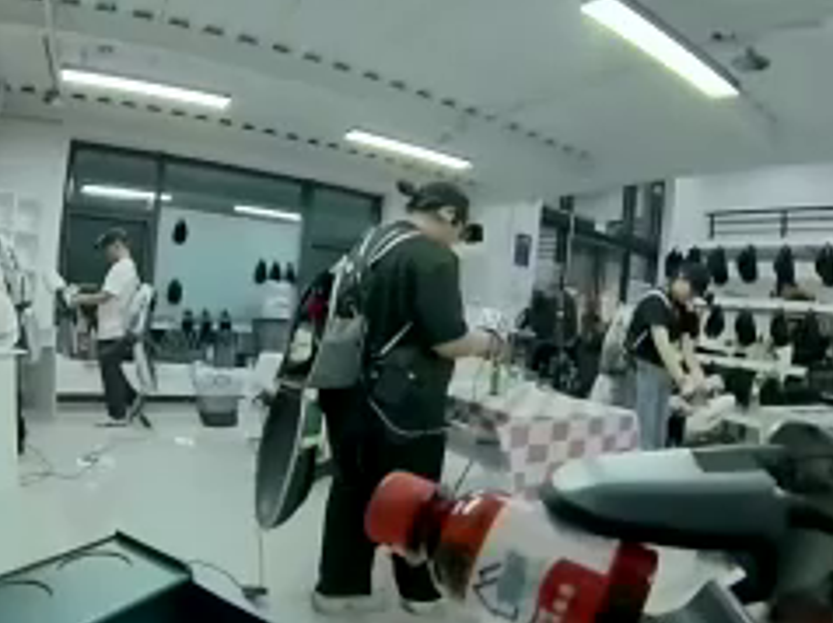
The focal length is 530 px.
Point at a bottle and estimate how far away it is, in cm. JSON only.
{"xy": [565, 589], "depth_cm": 15.4}
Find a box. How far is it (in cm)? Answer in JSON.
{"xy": [113, 614], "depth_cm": 44.7}
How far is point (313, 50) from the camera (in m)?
3.281
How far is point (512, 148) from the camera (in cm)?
451.4
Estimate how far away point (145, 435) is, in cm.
354.6
